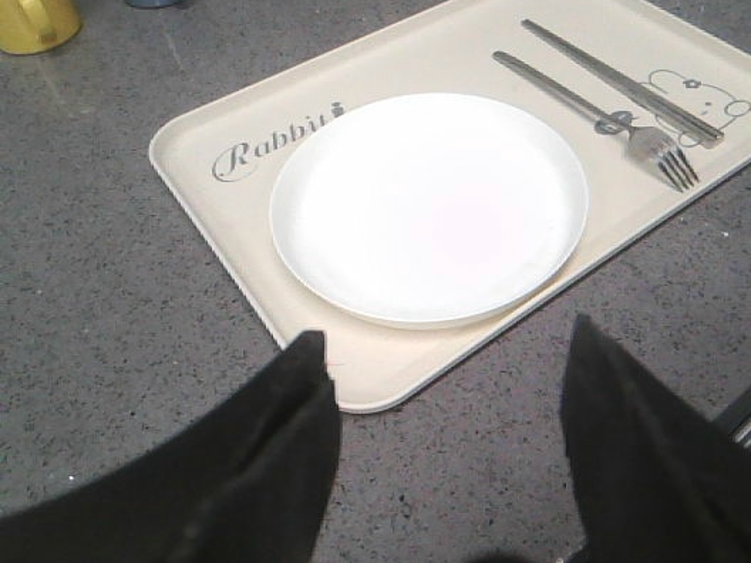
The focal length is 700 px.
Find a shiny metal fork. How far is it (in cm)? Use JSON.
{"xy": [652, 145], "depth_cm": 42.8}
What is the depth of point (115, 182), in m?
0.448
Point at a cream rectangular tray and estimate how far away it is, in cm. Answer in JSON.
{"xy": [219, 155], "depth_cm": 45.8}
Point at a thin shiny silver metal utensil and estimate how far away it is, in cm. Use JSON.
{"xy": [640, 94], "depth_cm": 48.0}
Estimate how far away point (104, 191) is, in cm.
44.3
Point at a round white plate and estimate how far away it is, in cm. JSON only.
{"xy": [431, 208], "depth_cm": 41.3}
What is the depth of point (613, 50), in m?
0.518
